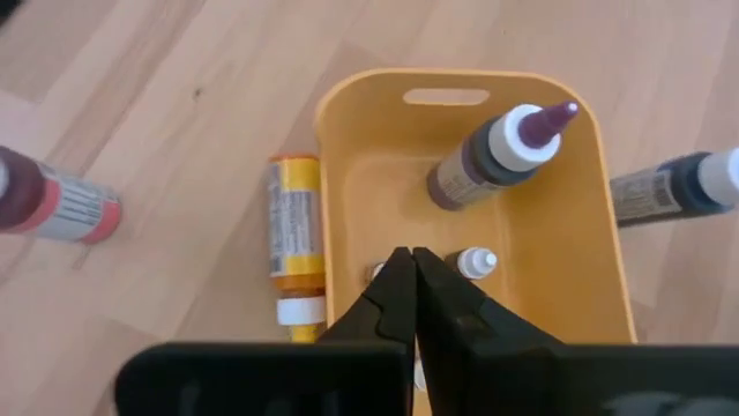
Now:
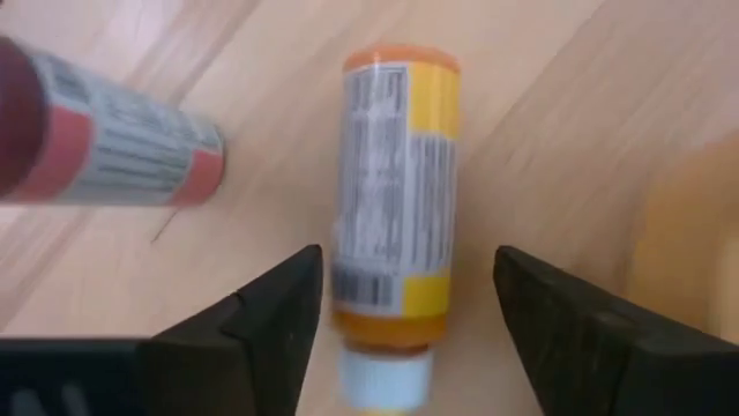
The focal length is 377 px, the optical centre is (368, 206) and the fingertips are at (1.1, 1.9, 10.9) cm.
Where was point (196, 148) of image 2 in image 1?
[104, 199]
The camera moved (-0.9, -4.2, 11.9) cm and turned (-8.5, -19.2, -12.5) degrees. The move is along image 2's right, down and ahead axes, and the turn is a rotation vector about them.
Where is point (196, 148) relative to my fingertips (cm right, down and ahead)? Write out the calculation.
Same point in image 1: (104, 199)
Lens distortion: small
Without the rotation = (104, 199) rotated by (8.5, 19.2, 12.5) degrees = (269, 110)
Disparity in x = 269 - 196 = 73 px
Pixels from centre = 269 - 368 = -99 px
Depth = (focal length × move right - pixels from centre × move ahead) / disparity = (377 × (-0.9) - (-99) × 11.9) / 73 = (-339.3 - (-1178.1)) / 73 = 838.8 / 73 = 11.5 cm
Right of the camera = (x - centre x) × depth / focal length = (196 - 368) × 11.5 / 377 = -5.2 cm
Down from the camera = (y - centre y) × depth / focal length = (148 - 206) × 11.5 / 377 = -1.8 cm
Offset = (right, down, depth) - fingertips = (-5.2, -1.8, 11.5) - (1.1, 1.9, 10.9) = (-6.3, -3.7, 0.6) cm
Between the fingers? no
